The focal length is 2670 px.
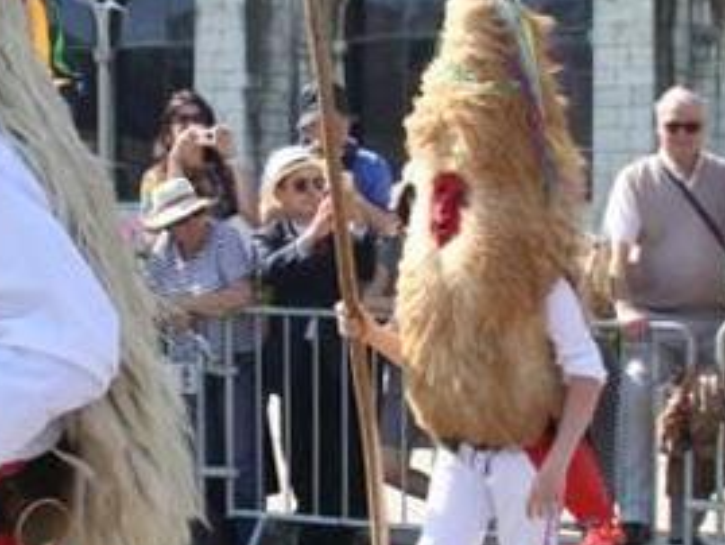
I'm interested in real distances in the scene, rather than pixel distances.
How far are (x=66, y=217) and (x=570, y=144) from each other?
12.1 ft

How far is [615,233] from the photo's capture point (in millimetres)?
10573

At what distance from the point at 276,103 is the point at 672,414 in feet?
47.6

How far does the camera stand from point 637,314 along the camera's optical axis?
34.1ft

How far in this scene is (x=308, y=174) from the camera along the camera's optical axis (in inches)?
429

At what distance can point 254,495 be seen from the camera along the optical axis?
1103cm

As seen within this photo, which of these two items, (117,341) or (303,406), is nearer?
(117,341)

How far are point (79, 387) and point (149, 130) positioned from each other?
896 inches

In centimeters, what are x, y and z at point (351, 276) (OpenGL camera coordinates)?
(-3, -1, -712)

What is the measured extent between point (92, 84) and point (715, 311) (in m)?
16.2

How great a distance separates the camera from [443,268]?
7.08m

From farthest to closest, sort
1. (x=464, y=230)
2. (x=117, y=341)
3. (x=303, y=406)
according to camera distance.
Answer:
(x=303, y=406) > (x=464, y=230) > (x=117, y=341)

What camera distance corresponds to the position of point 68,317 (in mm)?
3418

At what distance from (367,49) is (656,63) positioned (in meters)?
3.44

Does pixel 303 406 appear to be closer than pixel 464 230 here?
No

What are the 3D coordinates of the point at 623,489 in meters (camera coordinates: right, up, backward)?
(1.01, -0.84, -10.30)

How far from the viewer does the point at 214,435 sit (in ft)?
36.8

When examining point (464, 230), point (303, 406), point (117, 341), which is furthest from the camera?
point (303, 406)

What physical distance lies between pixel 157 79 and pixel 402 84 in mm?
2689

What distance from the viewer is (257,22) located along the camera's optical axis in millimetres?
24220

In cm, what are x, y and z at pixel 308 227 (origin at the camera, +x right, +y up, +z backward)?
(-22, 18, -1100)

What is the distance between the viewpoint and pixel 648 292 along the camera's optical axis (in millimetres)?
10508

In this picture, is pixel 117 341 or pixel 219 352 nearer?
pixel 117 341
